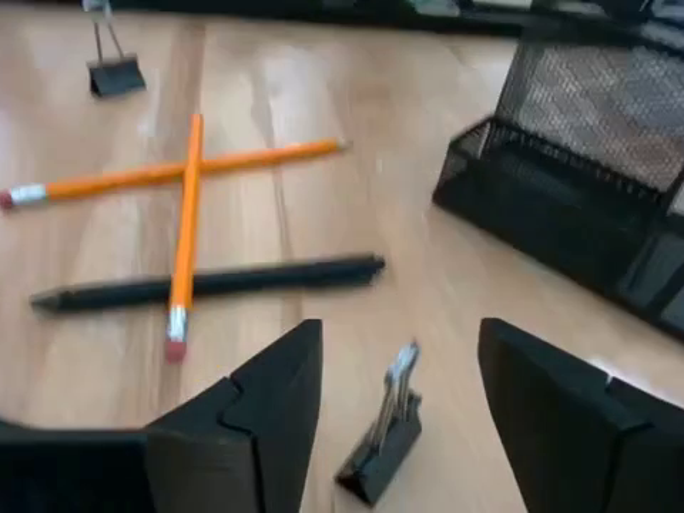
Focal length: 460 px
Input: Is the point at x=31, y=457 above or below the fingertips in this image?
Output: below
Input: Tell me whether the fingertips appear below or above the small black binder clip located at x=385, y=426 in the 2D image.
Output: above
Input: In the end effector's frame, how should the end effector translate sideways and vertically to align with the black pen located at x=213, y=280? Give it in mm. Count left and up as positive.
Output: [+70, -20]
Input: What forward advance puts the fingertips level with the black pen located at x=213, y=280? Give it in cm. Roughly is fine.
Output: 8
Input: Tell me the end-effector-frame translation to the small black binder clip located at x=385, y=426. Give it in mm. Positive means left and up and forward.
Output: [+2, -39, +14]
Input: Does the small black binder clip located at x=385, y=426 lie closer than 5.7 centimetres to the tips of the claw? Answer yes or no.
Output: yes
